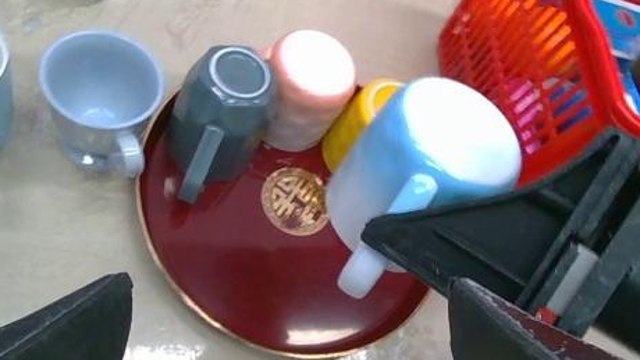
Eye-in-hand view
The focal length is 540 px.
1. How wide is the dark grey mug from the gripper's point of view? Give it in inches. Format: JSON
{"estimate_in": 3}
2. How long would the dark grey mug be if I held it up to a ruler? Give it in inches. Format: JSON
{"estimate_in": 5}
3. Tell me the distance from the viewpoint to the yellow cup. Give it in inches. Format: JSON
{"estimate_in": 19}
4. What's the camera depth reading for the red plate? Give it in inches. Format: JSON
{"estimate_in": 19}
